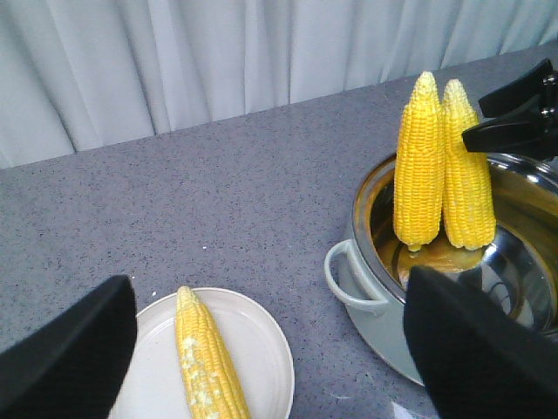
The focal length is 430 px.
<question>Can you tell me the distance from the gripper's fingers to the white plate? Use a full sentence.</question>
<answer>The white plate is located 15 inches from the end effector's fingertips.</answer>
